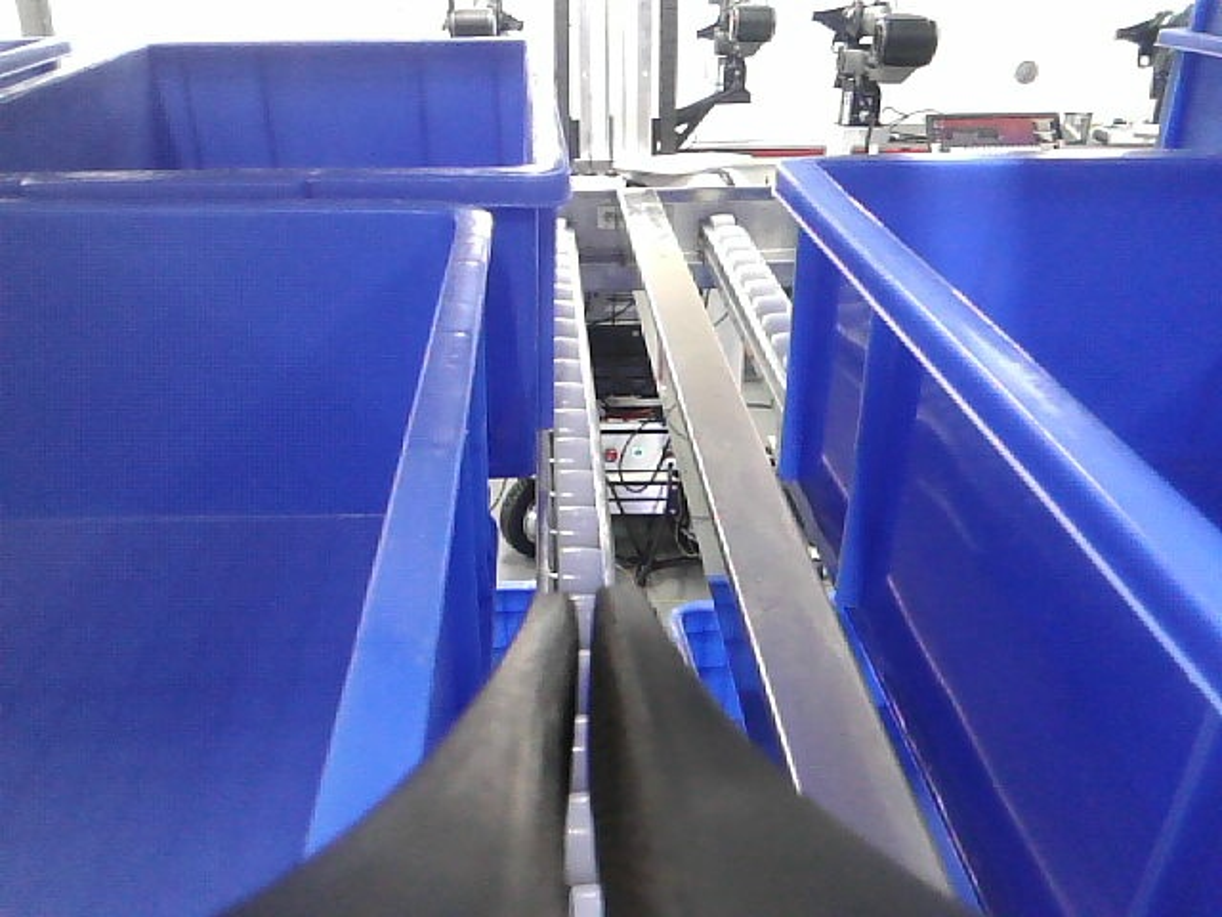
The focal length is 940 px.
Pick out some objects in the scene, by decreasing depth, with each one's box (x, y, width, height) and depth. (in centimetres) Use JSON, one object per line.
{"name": "black camera", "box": [813, 0, 125, 126], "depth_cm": 152.7}
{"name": "blue plastic bin", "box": [1159, 0, 63, 153], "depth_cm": 85.5}
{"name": "blue plastic bin", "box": [0, 40, 569, 438], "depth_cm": 85.3}
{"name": "metal roller conveyor", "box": [701, 214, 91, 193], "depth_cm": 77.9}
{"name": "metal roller conveyor", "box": [540, 224, 75, 693], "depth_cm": 49.2}
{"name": "blue plastic bin", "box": [0, 203, 495, 714], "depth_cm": 44.4}
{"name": "blue plastic bin", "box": [779, 155, 443, 762], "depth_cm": 23.4}

